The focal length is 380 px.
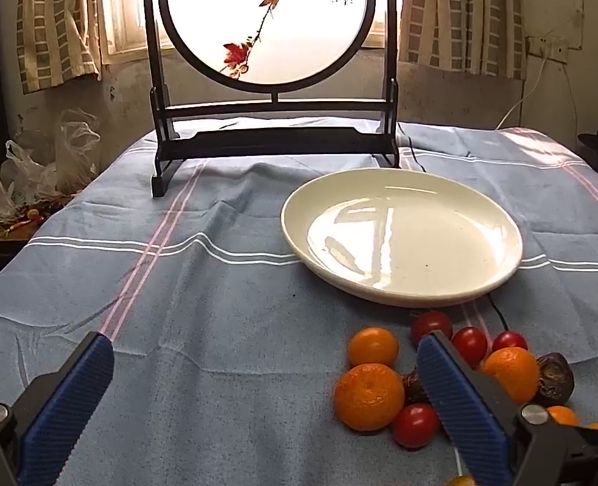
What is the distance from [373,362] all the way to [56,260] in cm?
33.9

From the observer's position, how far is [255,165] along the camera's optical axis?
1.816 feet

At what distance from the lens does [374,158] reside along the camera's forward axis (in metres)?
0.60

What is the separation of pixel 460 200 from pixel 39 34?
120.9 centimetres

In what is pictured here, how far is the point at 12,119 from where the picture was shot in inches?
46.92

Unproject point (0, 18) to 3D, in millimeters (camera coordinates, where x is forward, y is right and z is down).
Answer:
(951, -1194, -921)

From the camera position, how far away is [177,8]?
0.41 metres

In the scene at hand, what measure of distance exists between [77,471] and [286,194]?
1.316 feet

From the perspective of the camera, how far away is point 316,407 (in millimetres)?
228

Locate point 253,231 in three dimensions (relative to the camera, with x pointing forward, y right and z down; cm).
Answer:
(41.4, -5.1, -1.2)

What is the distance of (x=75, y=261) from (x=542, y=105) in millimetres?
1442

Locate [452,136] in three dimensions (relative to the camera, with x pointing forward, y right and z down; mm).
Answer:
(698, 316, -212)

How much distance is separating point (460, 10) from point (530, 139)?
44.5 cm

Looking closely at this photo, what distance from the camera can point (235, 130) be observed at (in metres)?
0.53

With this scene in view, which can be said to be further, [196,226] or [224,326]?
[196,226]

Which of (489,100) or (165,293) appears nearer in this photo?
(165,293)

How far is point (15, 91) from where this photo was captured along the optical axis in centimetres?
112.7

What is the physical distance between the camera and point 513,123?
1.12 metres

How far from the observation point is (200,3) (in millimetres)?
416

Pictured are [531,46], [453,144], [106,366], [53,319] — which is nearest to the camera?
[106,366]

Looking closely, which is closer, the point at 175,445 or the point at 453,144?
the point at 175,445

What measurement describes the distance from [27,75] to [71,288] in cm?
97.0

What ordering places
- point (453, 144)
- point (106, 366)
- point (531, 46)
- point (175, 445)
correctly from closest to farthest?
point (106, 366), point (175, 445), point (453, 144), point (531, 46)
